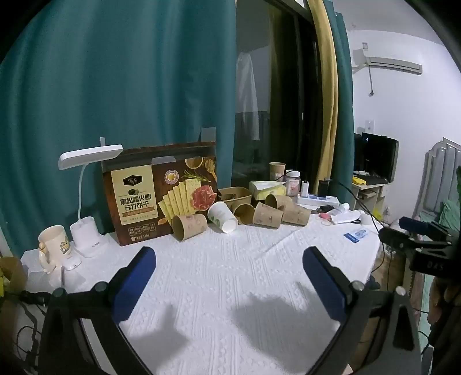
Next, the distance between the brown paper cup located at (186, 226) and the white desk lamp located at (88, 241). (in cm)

Roughly 30.7 cm.

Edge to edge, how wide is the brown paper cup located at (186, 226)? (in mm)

Roughly 60 mm.

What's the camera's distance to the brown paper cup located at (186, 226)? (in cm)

Roughly 46.4 cm.

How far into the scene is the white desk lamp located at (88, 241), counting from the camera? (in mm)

Roughly 384 mm.

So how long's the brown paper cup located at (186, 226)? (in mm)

Roughly 105 mm.

